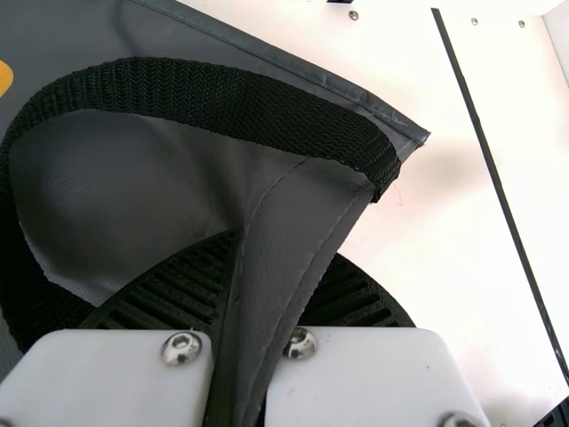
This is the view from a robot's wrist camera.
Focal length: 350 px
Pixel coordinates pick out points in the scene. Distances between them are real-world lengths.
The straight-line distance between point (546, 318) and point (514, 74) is 0.40 m.
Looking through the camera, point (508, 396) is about 0.44 m away.
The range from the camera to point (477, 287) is 0.46 m.
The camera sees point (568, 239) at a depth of 0.56 m.
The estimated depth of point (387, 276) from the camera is 0.40 m.
